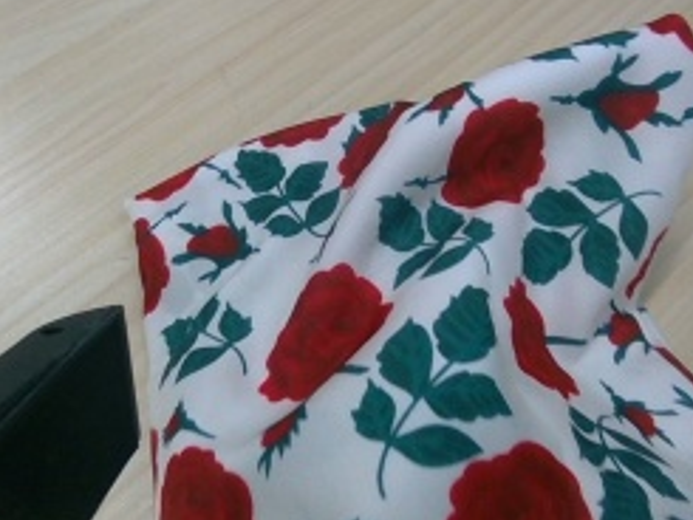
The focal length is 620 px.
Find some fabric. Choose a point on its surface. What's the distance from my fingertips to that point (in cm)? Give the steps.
Where the fingertips would meet: pixel (419, 323), depth ≈ 11.4 cm
Fabric: pixel (428, 462), depth ≈ 11.7 cm
Forward = object depth − fingertip depth = 11.7 − 11.4 = 0.3 cm
Right of the fingertips ≈ 0.2 cm
Down from the fingertips ≈ 2.7 cm
Distance = √(forward² + right² + down²) = √(0.3² + 0.2² + 2.7²) = 2.7 cm
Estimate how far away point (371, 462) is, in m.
0.118
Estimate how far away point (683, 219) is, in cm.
21.9
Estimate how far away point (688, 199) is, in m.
0.223
